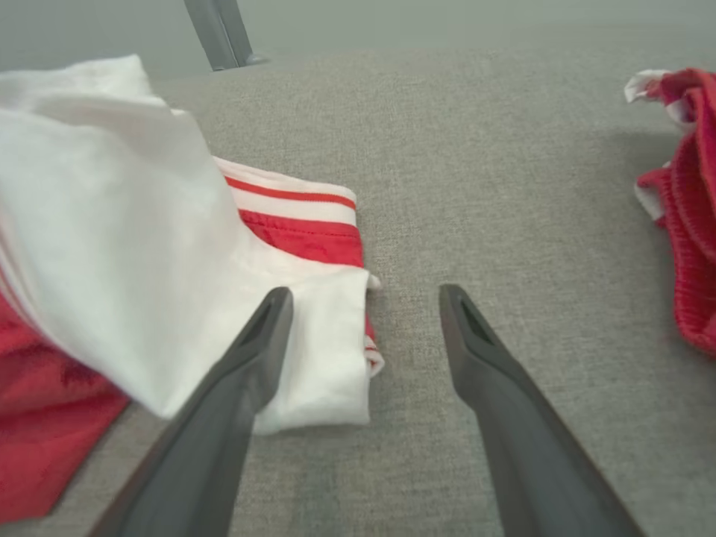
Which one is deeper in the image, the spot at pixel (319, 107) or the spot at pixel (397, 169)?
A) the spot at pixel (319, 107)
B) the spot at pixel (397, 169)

A

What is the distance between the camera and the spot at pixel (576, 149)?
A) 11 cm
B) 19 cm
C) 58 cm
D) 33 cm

B

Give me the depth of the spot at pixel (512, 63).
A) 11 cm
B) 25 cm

B

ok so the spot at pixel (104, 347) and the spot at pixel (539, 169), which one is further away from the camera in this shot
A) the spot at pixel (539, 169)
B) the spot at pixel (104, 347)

A

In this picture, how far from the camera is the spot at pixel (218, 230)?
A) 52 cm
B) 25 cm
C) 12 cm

C

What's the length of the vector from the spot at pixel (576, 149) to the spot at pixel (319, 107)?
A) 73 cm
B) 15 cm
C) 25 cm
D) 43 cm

B

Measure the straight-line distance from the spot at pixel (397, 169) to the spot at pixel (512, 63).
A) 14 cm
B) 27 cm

A

